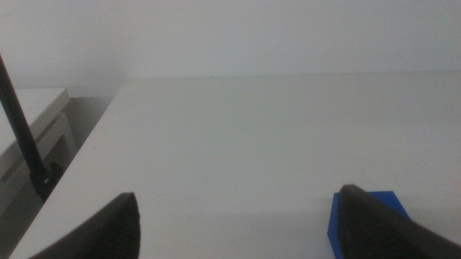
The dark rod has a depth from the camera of 41.3 centimeters.
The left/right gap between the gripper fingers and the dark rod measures 26.1 centimeters to the left.
